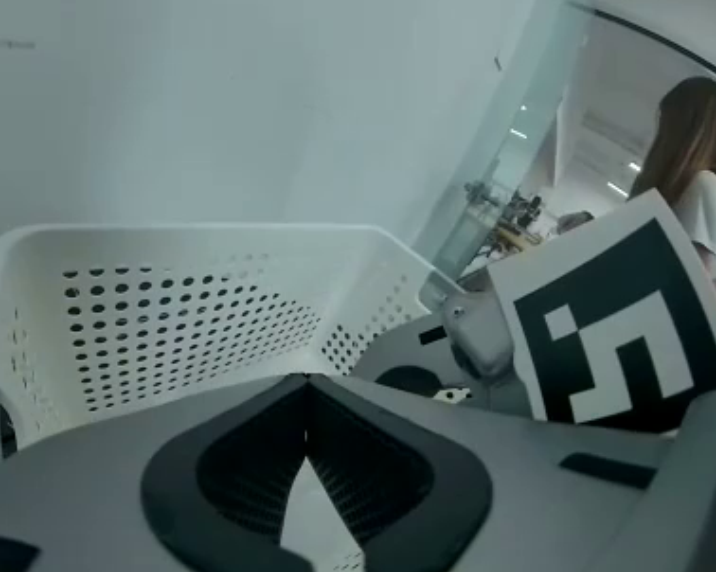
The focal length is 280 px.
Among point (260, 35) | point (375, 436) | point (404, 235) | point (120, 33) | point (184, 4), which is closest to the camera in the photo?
point (375, 436)

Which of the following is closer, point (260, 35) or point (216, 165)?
point (260, 35)

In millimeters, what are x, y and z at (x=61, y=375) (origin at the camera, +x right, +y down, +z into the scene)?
(-211, 79, 143)

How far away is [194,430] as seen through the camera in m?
0.064

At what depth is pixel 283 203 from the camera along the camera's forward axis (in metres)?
0.486

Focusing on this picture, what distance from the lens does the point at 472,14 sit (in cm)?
49.0

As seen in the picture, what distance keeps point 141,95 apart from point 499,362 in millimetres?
386

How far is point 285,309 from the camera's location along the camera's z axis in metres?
0.304

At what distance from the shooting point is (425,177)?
810mm

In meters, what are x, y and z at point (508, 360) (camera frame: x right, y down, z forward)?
(0.053, 0.027, 0.099)

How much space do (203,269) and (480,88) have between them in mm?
924

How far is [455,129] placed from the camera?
768 millimetres

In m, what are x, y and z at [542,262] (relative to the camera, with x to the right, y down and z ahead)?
(0.064, -0.006, 0.094)

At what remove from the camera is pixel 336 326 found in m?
0.394

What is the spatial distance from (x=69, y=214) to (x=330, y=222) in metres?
0.494

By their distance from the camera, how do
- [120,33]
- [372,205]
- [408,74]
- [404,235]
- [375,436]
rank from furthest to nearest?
[404,235] → [372,205] → [408,74] → [120,33] → [375,436]

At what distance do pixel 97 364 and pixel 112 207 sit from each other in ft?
0.720

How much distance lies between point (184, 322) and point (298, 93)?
0.358m

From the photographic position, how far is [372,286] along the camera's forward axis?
35.7 cm

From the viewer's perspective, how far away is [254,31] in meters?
0.250

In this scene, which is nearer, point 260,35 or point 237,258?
point 237,258

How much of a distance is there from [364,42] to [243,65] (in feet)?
0.733

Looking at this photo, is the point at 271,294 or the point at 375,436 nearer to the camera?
the point at 375,436
